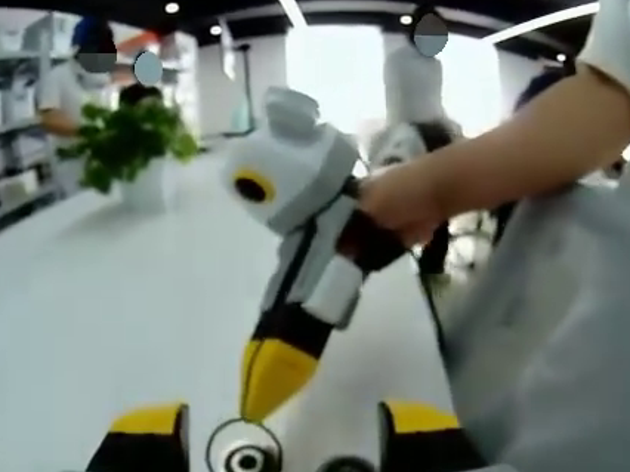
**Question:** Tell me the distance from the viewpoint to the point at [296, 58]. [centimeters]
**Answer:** Around 455.1 cm

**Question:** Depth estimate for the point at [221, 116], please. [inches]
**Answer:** Around 184.5 in

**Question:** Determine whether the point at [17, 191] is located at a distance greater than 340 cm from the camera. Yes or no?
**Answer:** No

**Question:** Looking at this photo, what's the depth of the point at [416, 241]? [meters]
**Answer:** Around 0.238 m

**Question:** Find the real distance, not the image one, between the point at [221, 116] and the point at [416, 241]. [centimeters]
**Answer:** Around 510.5 cm

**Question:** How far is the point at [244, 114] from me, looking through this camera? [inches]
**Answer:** Around 80.0 in

